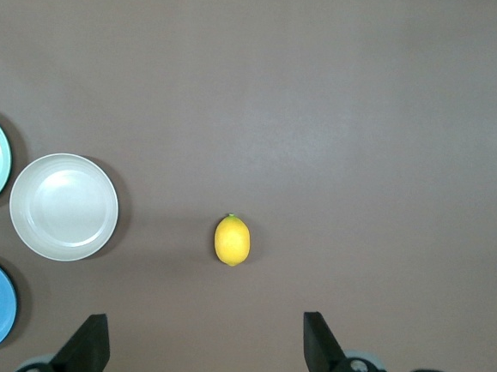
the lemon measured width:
0.063 meters
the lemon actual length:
0.092 meters
